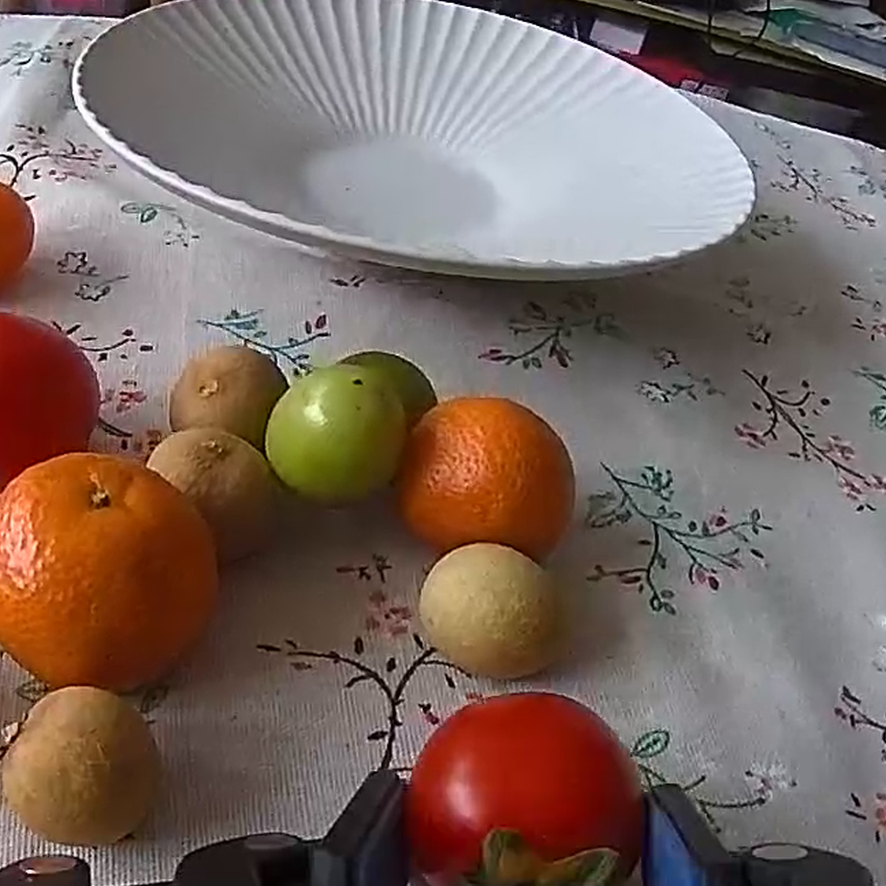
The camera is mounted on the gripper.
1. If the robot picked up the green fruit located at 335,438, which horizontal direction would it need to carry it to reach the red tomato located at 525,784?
right
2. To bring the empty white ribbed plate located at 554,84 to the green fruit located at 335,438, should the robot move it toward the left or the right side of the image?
left
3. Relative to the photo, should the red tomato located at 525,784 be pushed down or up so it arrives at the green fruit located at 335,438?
up
